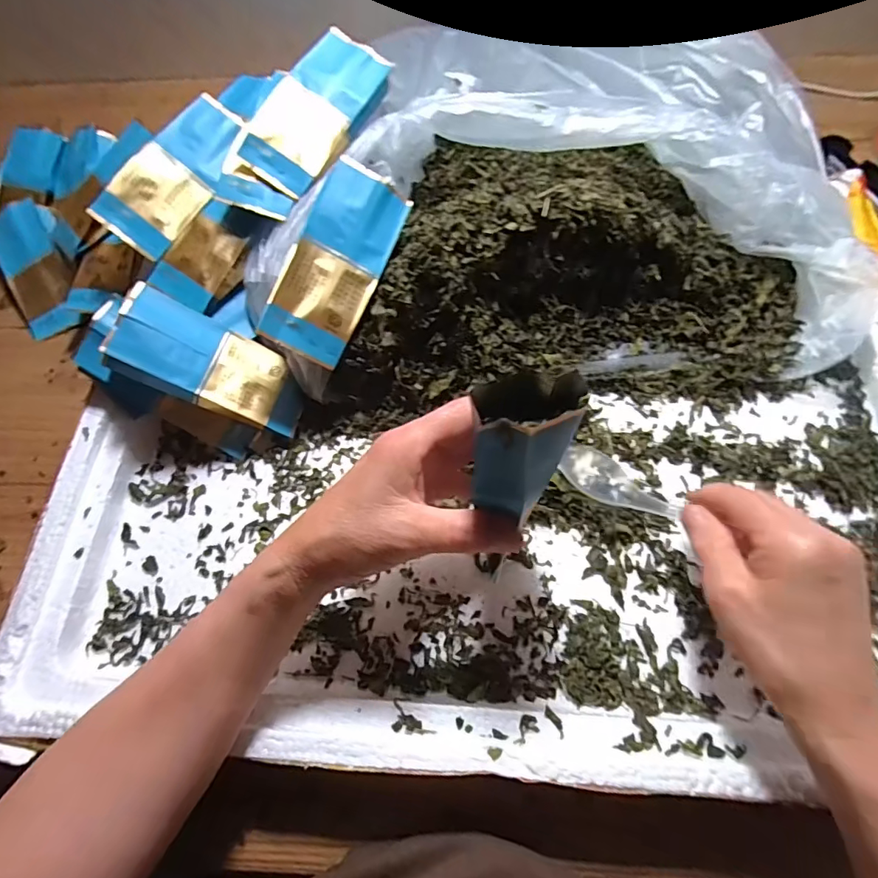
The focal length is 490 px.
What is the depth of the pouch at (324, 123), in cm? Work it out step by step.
Opposite edges: (363, 44), (261, 179)
Physical span ~ 12.4 cm
Span in pixels = sqrt((363 - 261)**2 + (179 - 44)**2) = 169 px
Distance from the camera = focal length * physical span / span in pixels = 490 * 12.4 / 169 = 36.0 cm
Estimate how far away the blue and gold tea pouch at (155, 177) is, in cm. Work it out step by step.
Opposite edges: (228, 111), (118, 238)
Physical span ~ 12.8 cm
Span in pixels = sqrt((228 - 118)**2 + (238 - 111)**2) = 168 px
Distance from the camera = focal length * physical span / span in pixels = 490 * 12.8 / 168 = 37.3 cm
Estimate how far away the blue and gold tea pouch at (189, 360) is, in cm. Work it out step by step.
Opposite edges: (116, 320), (301, 412)
Physical span ~ 14.7 cm
Span in pixels = sqrt((301 - 116)**2 + (412 - 320)**2) = 207 px
Distance from the camera = focal length * physical span / span in pixels = 490 * 14.7 / 207 = 34.8 cm
